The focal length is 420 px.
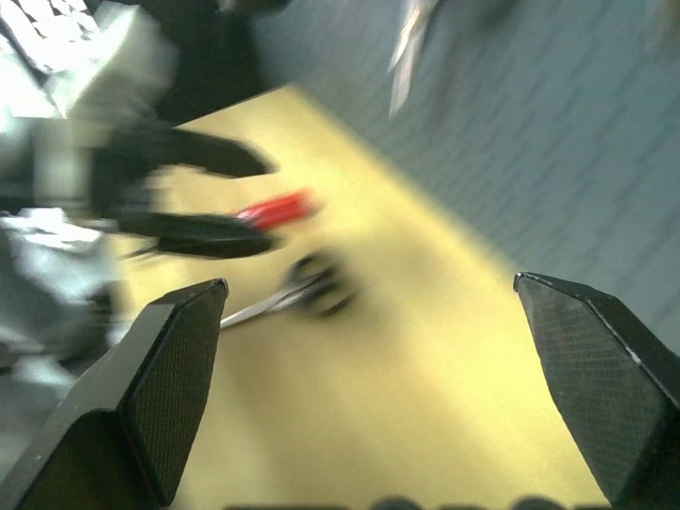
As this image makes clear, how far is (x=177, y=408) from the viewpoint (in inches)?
2.93

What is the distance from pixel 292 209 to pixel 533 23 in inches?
10.30

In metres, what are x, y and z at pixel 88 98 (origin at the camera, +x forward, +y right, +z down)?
(0.204, -0.121, -0.077)

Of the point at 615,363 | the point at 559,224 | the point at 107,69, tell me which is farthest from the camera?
the point at 559,224

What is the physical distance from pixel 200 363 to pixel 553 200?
0.28 m

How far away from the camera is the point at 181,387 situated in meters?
0.08

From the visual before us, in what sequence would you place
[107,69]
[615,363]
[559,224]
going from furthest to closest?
1. [559,224]
2. [107,69]
3. [615,363]

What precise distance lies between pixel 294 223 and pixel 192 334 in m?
0.35

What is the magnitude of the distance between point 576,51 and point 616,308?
0.679ft

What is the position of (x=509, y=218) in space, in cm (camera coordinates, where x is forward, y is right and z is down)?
(33.1, 14.0, -2.9)

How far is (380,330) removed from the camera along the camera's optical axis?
333 millimetres

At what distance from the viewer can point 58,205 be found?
0.729 feet

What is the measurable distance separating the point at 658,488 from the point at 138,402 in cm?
7.9

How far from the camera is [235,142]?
27.6cm

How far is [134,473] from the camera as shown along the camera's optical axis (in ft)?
0.21

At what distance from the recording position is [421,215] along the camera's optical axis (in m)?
0.42

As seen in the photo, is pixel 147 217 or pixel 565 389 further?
pixel 147 217

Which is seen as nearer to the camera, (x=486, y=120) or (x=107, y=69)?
(x=107, y=69)

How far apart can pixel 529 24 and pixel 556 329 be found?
22.4 centimetres

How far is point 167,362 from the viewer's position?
0.07 meters

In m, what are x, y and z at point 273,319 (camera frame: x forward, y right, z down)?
(0.348, -0.050, 0.054)

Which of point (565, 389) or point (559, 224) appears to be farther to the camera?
point (559, 224)

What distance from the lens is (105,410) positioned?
0.06 meters
